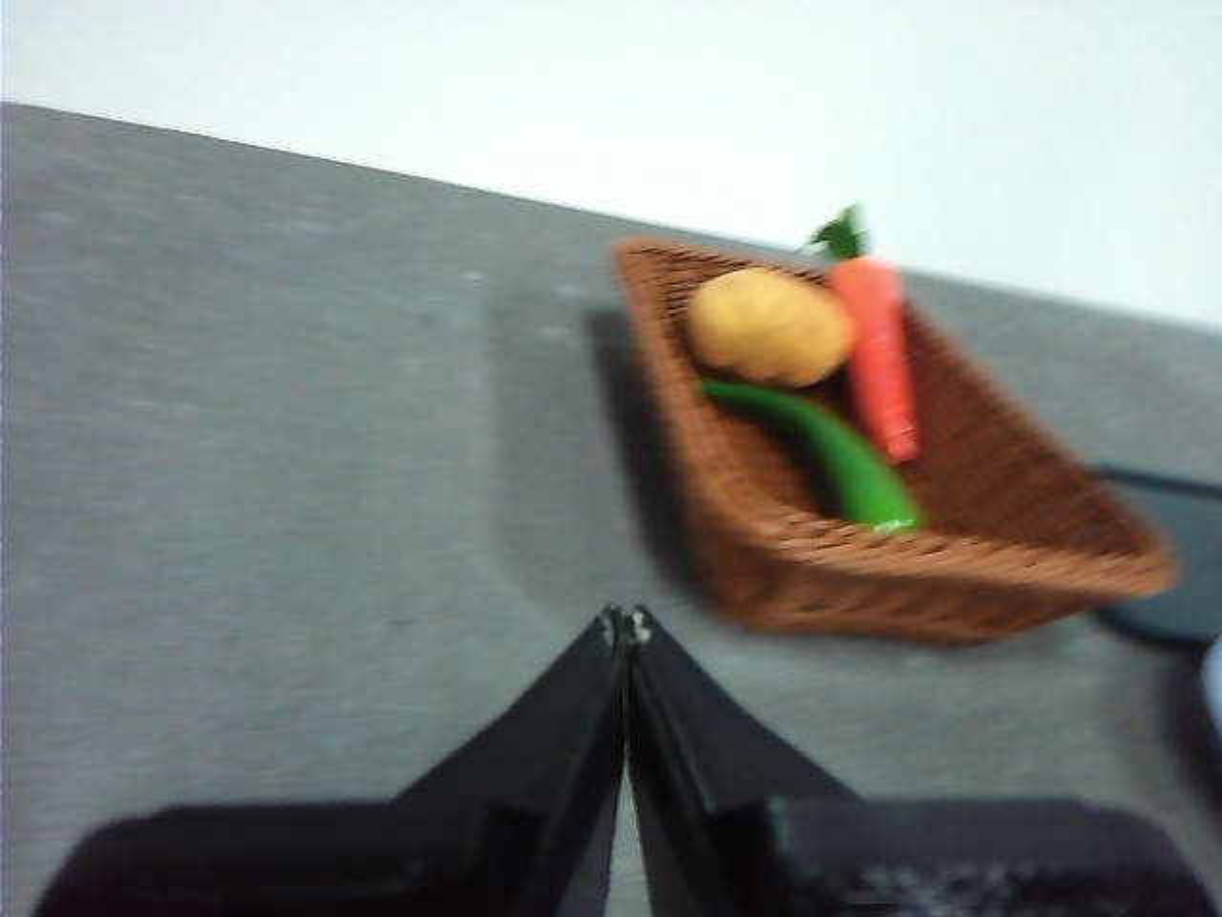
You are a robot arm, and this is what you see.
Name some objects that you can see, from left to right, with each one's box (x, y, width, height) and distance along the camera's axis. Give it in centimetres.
brown wicker basket: [617, 239, 557, 403], 38.9 cm
yellow potato: [687, 267, 168, 121], 46.9 cm
green chili pepper: [701, 378, 221, 153], 36.5 cm
orange carrot: [811, 208, 107, 256], 50.4 cm

